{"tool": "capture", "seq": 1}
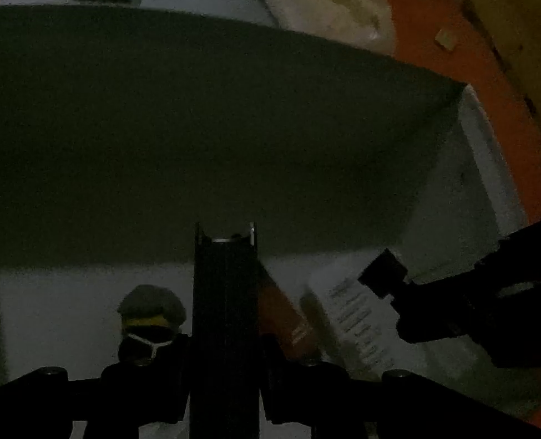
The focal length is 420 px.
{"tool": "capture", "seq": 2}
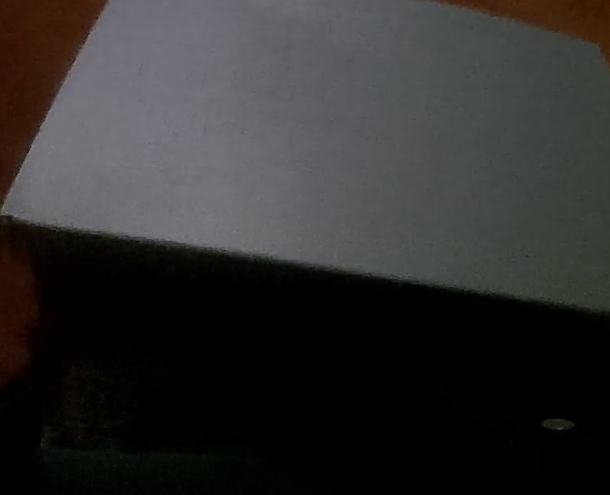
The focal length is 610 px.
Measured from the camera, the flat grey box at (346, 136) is 264 mm away.
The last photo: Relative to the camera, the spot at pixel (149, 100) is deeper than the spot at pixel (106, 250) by 44 mm.
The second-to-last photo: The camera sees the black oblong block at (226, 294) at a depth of 143 mm.
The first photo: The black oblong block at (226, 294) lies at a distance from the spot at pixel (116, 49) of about 148 mm.
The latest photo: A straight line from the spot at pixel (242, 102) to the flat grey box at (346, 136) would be 48 mm long.
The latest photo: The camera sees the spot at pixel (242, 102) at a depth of 266 mm.
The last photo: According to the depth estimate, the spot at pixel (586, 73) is 338 mm from the camera.
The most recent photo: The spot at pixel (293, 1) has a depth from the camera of 324 mm.
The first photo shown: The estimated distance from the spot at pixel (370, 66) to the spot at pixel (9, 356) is 293 mm.
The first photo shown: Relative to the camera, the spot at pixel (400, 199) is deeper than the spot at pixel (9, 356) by 162 mm.
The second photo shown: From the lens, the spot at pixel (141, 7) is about 300 mm away.
